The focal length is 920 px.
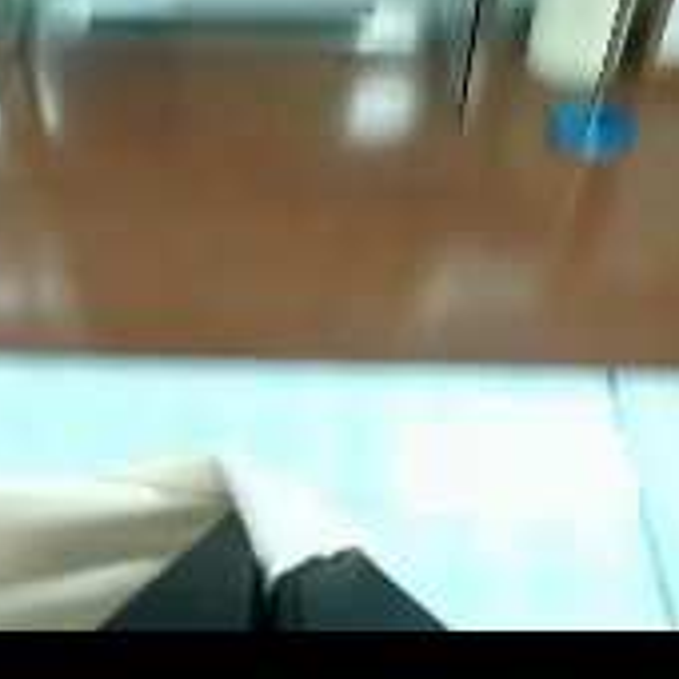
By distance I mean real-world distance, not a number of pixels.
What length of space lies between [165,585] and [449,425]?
2.412 ft

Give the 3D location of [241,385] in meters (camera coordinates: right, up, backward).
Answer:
(-0.096, -0.045, -0.889)

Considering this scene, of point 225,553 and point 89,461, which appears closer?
point 225,553

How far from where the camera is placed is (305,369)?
0.91 meters

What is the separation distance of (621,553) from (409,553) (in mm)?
175

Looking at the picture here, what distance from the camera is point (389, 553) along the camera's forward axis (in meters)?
0.76

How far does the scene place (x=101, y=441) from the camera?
827 millimetres

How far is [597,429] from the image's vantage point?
875mm

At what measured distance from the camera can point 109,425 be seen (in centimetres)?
84.2

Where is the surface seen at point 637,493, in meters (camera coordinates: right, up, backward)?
(0.258, -0.135, -0.825)

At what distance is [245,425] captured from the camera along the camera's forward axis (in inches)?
33.57

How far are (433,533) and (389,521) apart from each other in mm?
38

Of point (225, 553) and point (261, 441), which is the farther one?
point (261, 441)

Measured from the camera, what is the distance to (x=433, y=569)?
75.7 cm

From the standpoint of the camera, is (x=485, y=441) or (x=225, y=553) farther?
(x=485, y=441)

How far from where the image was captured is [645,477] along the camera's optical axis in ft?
2.75

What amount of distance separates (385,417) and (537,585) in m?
0.21

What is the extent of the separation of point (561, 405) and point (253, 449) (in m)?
0.30

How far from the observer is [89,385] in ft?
2.87

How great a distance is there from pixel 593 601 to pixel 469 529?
0.361 feet

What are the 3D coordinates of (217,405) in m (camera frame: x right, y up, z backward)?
(-0.116, -0.063, -0.868)
